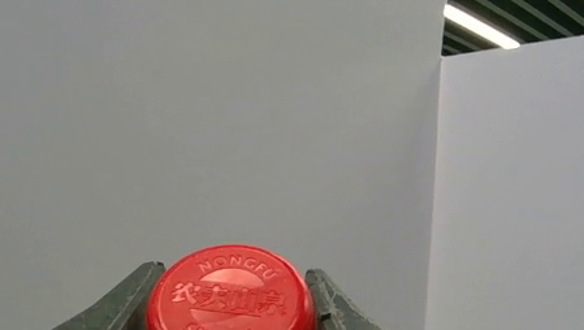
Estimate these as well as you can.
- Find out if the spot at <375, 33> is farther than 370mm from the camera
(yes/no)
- Yes
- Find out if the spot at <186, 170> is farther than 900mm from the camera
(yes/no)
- No
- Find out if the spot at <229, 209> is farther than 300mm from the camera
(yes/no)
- Yes
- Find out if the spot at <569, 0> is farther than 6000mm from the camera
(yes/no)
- No
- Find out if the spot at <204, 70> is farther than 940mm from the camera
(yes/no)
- No
